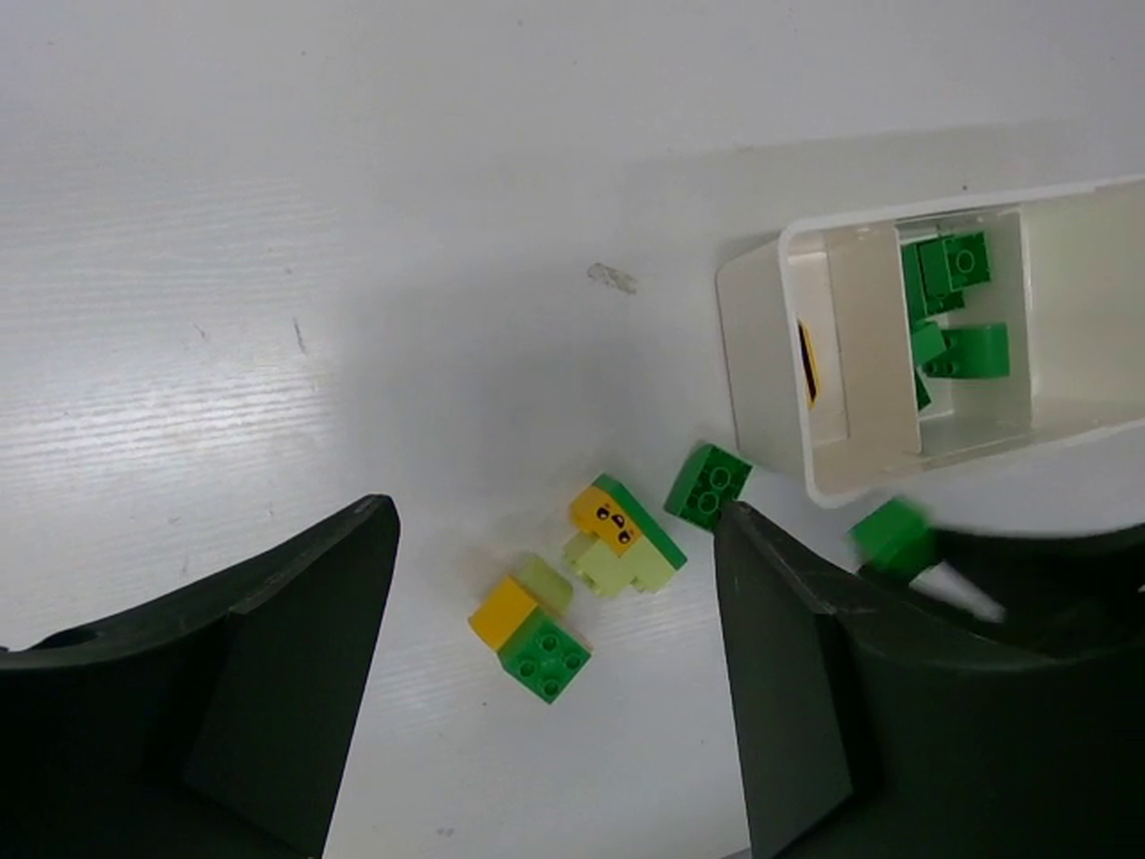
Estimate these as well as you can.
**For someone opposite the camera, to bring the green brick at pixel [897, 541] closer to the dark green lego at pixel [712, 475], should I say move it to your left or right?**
Right.

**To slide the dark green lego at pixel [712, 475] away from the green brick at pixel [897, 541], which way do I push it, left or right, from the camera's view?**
Left.

